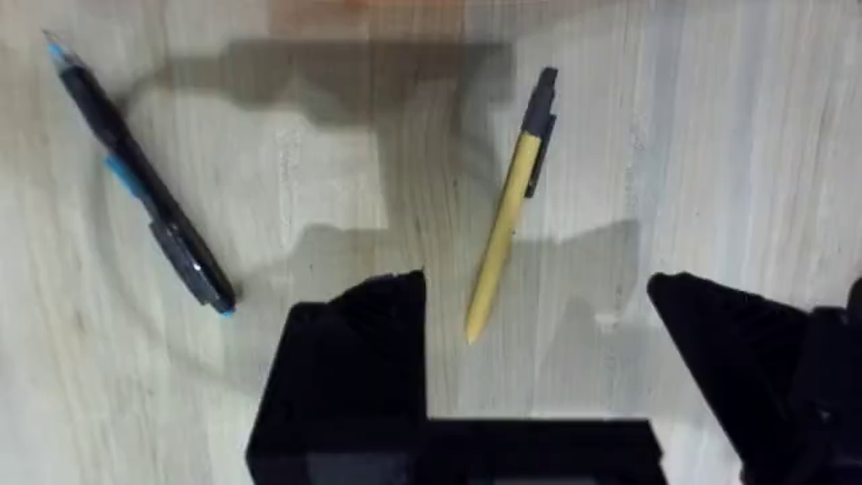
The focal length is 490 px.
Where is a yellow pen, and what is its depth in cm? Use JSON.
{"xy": [509, 209], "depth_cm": 25.5}
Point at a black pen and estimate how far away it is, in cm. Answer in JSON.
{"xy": [142, 182], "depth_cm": 22.8}
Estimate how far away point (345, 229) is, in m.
0.25
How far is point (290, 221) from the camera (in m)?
0.25
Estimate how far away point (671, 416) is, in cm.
30.3
